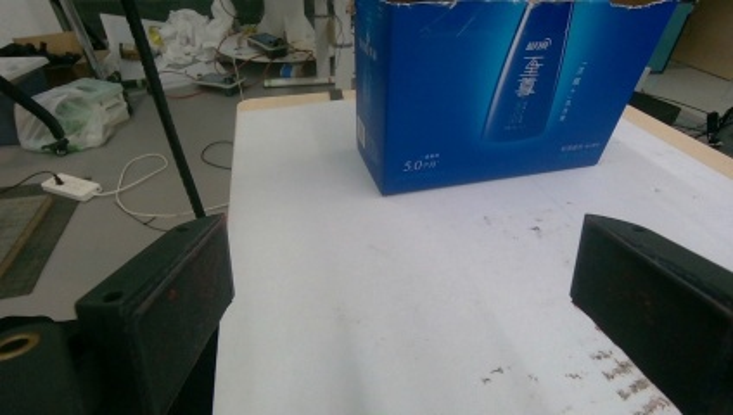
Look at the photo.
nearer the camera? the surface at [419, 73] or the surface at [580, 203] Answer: The surface at [419, 73].
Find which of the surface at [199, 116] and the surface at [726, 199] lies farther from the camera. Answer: The surface at [199, 116].
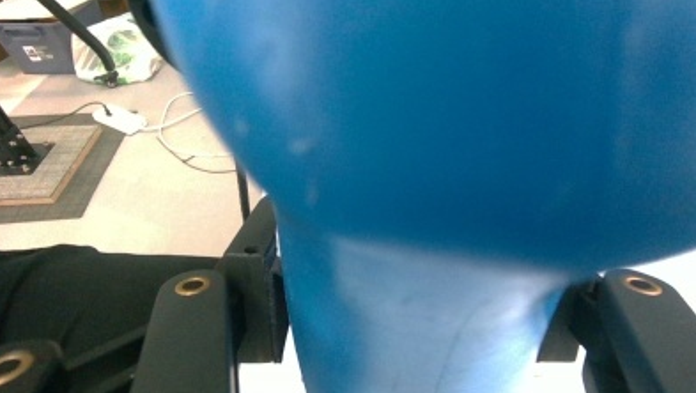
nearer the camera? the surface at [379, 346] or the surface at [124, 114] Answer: The surface at [379, 346].
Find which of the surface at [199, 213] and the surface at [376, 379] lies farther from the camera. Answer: The surface at [199, 213].
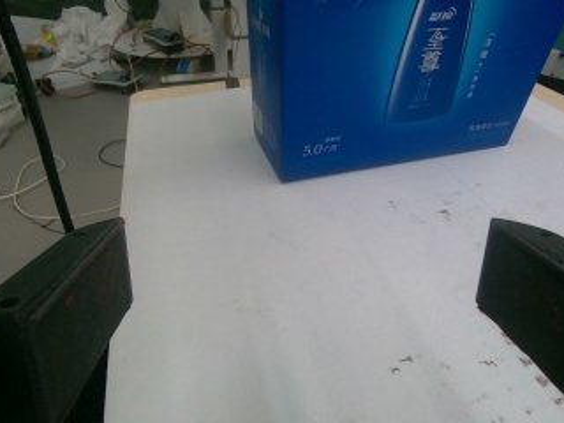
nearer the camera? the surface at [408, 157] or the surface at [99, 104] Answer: The surface at [408, 157].
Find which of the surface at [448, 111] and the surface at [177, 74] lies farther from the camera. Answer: The surface at [177, 74].
